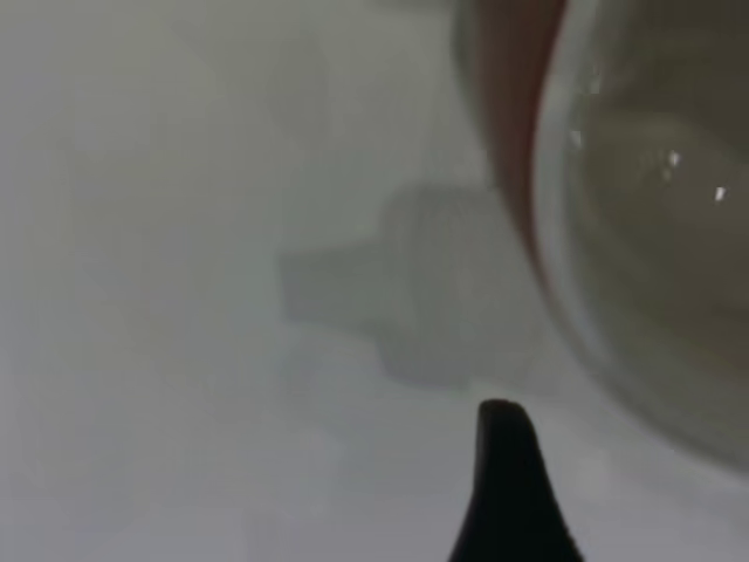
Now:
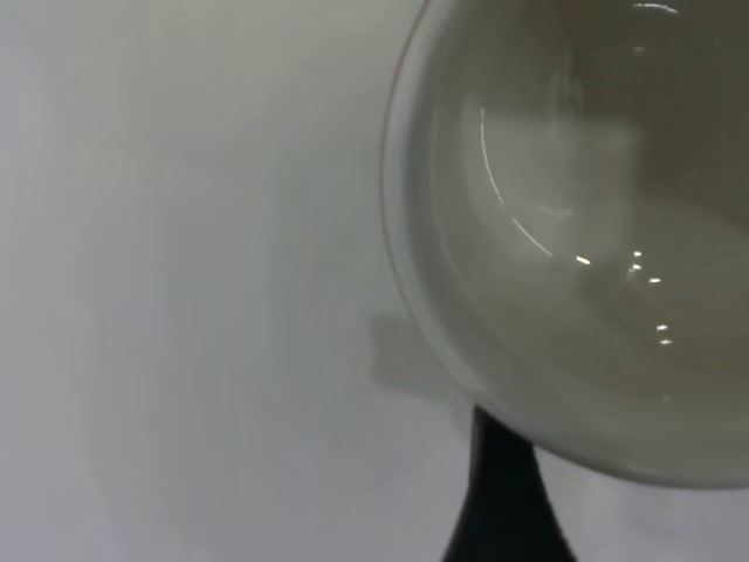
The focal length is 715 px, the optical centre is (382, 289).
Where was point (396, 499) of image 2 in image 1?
out of view
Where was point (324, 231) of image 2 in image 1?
out of view
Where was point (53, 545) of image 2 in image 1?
out of view
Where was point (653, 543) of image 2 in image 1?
out of view
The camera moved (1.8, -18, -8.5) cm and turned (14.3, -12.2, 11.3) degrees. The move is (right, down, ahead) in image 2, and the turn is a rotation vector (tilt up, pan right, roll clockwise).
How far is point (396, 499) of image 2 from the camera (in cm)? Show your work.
In image 1: out of view, so can't triangulate
Estimated depth ≈ 22.7 cm
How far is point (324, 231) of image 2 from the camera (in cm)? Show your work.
In image 1: out of view, so can't triangulate
Estimated depth ≈ 20.8 cm
